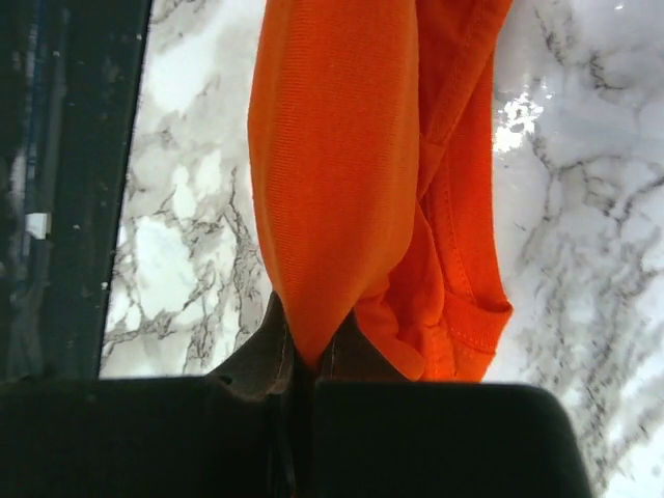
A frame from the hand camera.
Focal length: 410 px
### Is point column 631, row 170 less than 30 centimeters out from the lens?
yes

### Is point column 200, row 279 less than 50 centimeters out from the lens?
yes

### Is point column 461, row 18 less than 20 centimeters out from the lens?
yes

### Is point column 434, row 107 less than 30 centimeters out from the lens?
yes

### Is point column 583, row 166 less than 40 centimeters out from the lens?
yes

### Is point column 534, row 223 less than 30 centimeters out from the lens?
yes

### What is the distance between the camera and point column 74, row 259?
23.8 centimeters

